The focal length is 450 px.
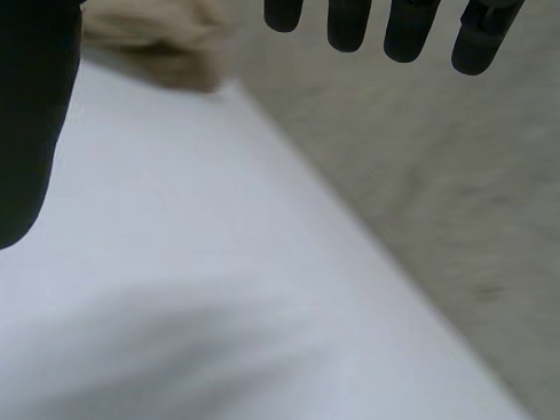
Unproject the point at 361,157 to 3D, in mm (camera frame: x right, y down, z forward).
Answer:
(128, -83, 722)

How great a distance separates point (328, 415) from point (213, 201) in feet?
0.701

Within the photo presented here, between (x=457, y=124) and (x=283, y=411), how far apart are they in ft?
1.658

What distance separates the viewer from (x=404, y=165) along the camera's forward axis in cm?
68.2

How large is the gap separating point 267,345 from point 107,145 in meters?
0.210

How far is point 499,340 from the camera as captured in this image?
594 millimetres

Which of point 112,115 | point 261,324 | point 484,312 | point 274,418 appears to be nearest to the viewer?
point 274,418

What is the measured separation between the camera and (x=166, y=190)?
1.258 feet

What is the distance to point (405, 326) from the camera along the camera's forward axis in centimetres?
52.3

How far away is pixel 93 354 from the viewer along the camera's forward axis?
0.220m

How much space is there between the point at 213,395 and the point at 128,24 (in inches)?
17.17

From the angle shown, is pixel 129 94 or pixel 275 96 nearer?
pixel 129 94

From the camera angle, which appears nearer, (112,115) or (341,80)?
(112,115)

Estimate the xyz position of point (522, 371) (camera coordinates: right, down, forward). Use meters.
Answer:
(0.307, 0.204, 0.577)

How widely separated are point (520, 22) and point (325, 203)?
0.355 metres

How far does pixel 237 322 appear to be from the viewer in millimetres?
315

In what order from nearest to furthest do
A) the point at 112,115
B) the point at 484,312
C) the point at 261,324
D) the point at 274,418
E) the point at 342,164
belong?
the point at 274,418 → the point at 261,324 → the point at 112,115 → the point at 484,312 → the point at 342,164

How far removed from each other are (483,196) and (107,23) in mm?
522

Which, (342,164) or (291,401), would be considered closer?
(291,401)

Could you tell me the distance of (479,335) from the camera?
1.994 feet

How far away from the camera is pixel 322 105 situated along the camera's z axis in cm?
76.8

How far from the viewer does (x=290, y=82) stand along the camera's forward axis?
808 mm

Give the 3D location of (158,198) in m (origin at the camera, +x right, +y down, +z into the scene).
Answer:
(-0.099, -0.009, 0.365)
